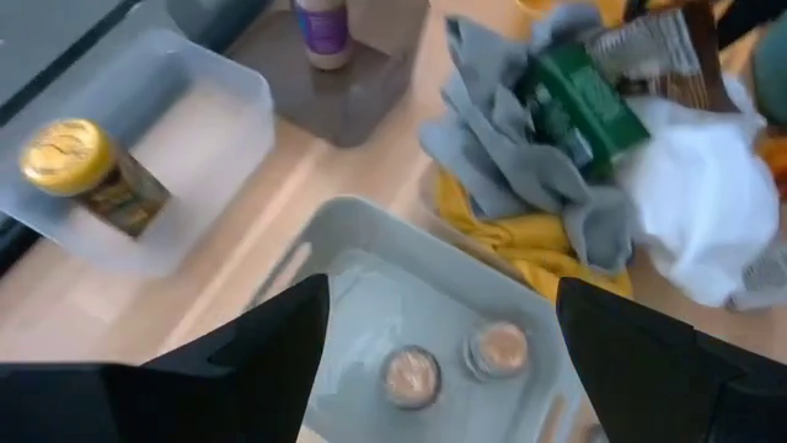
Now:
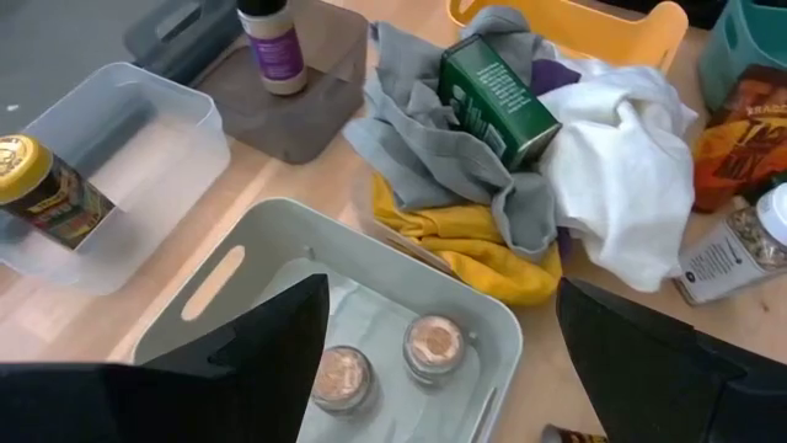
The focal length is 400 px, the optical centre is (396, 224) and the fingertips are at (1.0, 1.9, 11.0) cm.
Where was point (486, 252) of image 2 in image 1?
[558, 264]
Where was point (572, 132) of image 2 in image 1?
[659, 145]
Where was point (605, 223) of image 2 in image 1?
[684, 242]
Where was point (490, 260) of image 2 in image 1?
[561, 271]
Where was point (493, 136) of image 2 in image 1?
[578, 143]
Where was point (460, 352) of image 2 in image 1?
[528, 359]
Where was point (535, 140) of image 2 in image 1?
[624, 152]
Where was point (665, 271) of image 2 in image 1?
[732, 288]
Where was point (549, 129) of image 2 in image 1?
[638, 141]
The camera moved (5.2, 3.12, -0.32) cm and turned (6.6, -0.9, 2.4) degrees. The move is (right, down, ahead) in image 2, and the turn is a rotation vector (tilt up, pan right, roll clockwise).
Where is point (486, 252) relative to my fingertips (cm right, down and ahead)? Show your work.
In image 1: (558, 264)
Lens distortion: small
With the camera's turn undone = (558, 264) rotated by (-6.6, 0.9, -2.4) degrees = (571, 305)
Disparity in x = 571 − 486 = 85 px
Pixels from centre = 571 − 396 = 175 px
Depth = (focal length × move right − pixels from centre × move ahead) / disparity = (400 × 5.2 − 175 × (-0.32)) / 85 = (2080 − (-56)) / 85 = 2136 / 85 = 25.1 cm
Right of the camera = (x − centre x) × depth / focal length = (486 − 396) × 25.1 / 400 = 5.6 cm
Down from the camera = (y − centre y) × depth / focal length = (252 − 224) × 25.1 / 400 = 1.8 cm
Offset = (right, down, depth) − fingertips = (5.6, 1.8, 25.1) − (1.0, 1.9, 11.0) = (4.6, -0.1, 14.1) cm
Would closing now pinch that exact spot? no
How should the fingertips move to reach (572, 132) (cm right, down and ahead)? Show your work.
In image 1: (659, 145)
Lens distortion: small
With the camera's turn undone = (659, 145) rotated by (-6.6, 0.9, -2.4) degrees = (661, 181)
Disparity in x = 661 − 572 = 89 px
Pixels from centre = 661 − 396 = 265 px
Depth = (focal length × move right − pixels from centre × move ahead) / disparity = (400 × 5.2 − 265 × (-0.32)) / 89 = (2080 − (-84.8)) / 89 = 2164.8 / 89 = 24.3 cm
Right of the camera ≈ 10.8 cm
Down from the camera ≈ -5.7 cm
Offset = (right, down, depth) − fingertips = (10.8, -5.7, 24.3) − (1.0, 1.9, 11.0) = (9.8, -7.6, 13.3) cm
Would closing now pinch that exact spot? no
